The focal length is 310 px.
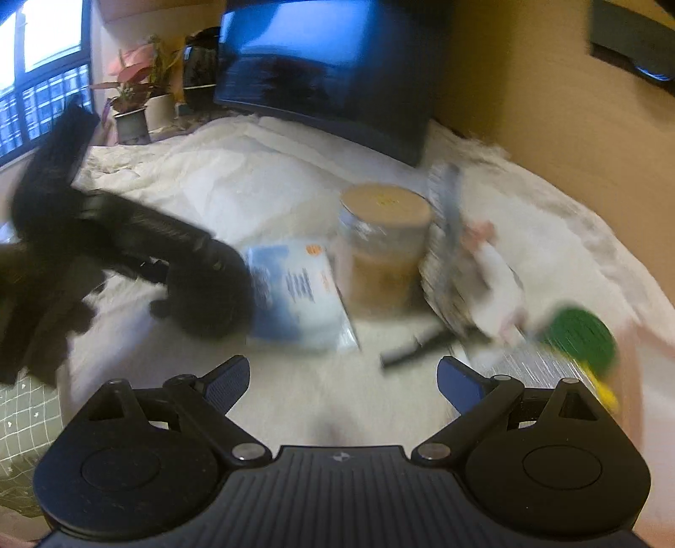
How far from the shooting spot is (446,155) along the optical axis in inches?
14.53

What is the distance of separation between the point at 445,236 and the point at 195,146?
1.650ft

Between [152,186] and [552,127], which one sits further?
[152,186]

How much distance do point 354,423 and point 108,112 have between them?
989 mm

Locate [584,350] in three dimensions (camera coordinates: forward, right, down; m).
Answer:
(0.160, 0.161, 0.043)

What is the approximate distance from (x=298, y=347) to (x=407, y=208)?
134 mm

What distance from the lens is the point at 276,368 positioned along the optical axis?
209 mm

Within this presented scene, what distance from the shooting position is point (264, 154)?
0.428m

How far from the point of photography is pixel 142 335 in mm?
239

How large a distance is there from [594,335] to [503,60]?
1.171ft

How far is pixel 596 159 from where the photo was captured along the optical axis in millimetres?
258

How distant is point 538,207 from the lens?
30.5 cm

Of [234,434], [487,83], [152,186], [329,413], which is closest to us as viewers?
[234,434]

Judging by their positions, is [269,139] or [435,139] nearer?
[435,139]

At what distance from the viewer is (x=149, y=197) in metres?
0.408

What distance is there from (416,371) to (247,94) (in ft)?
2.179

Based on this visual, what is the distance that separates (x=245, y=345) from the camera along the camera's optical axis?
233 millimetres

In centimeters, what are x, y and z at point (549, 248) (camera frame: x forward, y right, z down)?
(29.3, 22.9, -4.2)

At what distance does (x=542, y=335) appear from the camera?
181 millimetres

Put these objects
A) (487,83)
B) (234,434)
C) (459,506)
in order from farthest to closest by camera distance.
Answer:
1. (487,83)
2. (234,434)
3. (459,506)

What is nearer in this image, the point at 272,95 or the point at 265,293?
the point at 265,293

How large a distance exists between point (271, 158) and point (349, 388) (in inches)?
13.60

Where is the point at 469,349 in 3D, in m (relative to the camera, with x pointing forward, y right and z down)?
(0.249, 0.107, 0.054)
